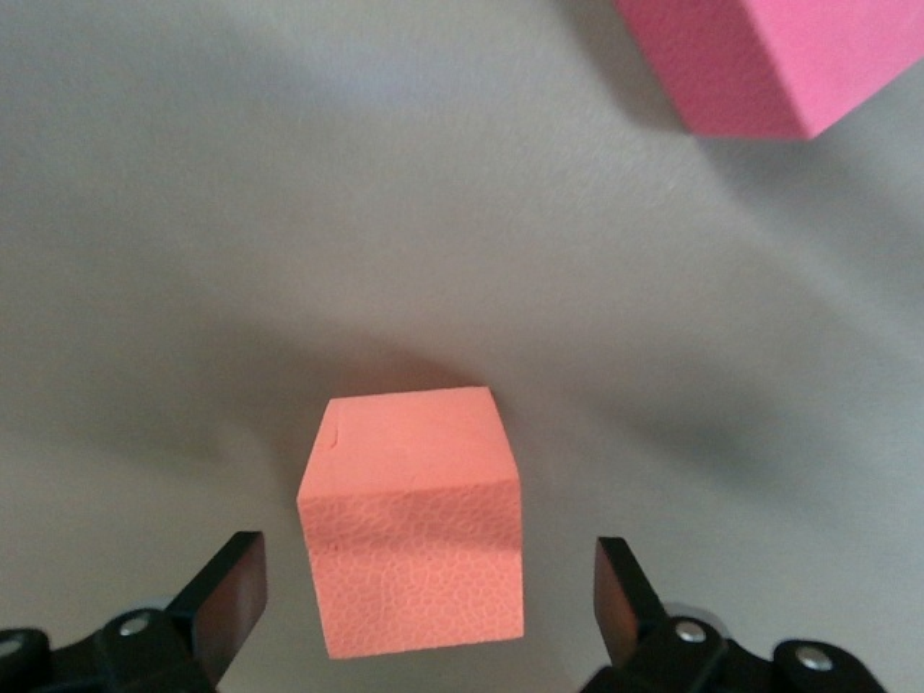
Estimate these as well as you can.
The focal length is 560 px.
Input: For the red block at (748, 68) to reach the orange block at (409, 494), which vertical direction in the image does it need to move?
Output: Down
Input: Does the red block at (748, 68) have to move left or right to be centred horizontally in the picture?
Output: Left
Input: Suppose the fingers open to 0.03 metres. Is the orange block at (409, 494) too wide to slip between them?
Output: Yes
